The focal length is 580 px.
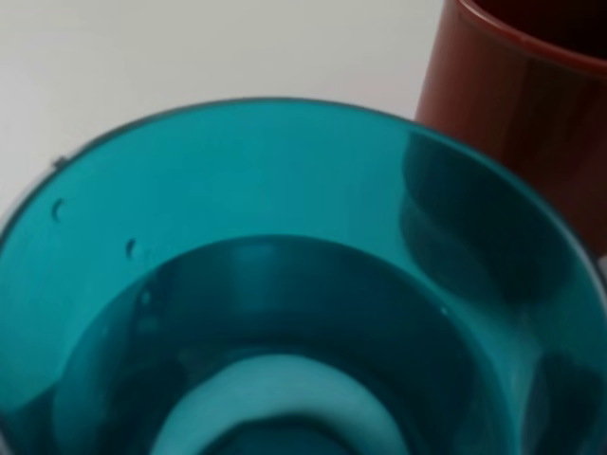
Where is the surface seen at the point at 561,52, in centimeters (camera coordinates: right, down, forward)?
(5.9, -4.0, 13.3)

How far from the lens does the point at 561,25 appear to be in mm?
191

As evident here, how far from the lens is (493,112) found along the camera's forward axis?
0.155 m

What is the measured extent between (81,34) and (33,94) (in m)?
0.053

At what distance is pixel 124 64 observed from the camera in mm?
278

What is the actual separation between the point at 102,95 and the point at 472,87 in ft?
0.564

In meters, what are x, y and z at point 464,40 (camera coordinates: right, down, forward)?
(0.042, -0.050, 0.154)

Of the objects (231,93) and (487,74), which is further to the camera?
(231,93)

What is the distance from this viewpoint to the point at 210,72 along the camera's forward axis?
282 millimetres

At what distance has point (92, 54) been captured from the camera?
0.920 feet

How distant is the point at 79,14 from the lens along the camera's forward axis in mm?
302

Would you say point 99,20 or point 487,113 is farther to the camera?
point 99,20

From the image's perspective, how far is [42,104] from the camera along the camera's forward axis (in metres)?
0.250

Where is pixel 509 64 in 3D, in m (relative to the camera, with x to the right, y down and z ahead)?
(0.050, -0.040, 0.144)

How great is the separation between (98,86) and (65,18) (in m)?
0.062

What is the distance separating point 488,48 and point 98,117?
17.0 cm

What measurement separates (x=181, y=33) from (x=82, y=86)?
0.212ft

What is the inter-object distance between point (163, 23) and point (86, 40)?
0.041 meters

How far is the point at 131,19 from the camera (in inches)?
12.03

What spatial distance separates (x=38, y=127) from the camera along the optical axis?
0.788 ft
